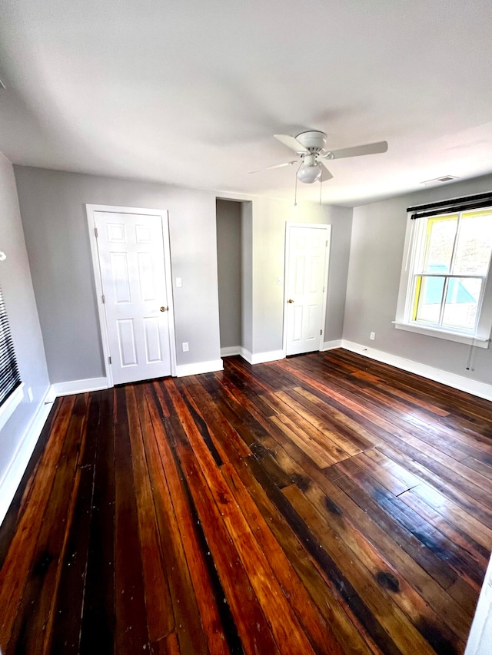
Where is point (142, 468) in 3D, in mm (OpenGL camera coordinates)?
(-759, -1039, -1972)

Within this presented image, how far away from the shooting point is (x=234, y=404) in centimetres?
289

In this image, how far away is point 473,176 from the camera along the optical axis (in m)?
2.84

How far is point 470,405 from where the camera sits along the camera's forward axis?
2855 millimetres

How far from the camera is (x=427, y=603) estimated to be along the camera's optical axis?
1194 millimetres

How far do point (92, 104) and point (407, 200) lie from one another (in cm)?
373

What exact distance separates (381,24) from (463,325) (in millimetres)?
3255

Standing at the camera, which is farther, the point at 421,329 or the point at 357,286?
the point at 357,286

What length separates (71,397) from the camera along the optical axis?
9.90ft

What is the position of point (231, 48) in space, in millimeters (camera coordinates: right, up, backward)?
(-61, 1200, -1154)

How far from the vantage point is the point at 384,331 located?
4141mm

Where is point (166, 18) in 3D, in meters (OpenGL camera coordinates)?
(-0.30, 1.16, -1.01)

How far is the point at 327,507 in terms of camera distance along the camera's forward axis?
65.2 inches

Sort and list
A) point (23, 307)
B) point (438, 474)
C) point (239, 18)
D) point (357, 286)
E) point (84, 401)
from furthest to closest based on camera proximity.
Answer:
1. point (357, 286)
2. point (84, 401)
3. point (23, 307)
4. point (438, 474)
5. point (239, 18)

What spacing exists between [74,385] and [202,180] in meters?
2.74

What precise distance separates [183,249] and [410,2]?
277 cm

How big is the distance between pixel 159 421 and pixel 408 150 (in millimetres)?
3181

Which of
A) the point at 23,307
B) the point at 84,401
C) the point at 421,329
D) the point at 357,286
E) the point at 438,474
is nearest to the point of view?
the point at 438,474

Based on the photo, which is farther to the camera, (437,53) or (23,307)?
(23,307)

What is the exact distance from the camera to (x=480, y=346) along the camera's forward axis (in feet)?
9.89

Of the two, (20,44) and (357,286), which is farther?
(357,286)

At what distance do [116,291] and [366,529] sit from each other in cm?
312

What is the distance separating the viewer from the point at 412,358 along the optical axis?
3.76 meters
